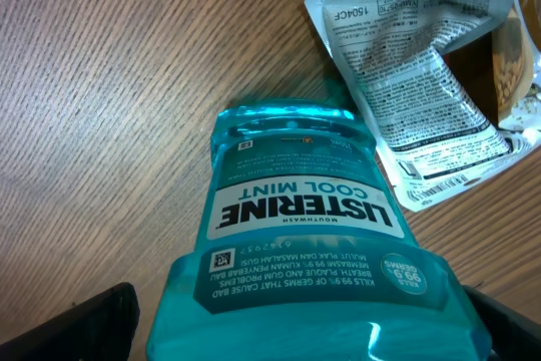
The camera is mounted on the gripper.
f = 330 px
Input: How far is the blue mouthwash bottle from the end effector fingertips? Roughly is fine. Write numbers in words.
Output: three centimetres
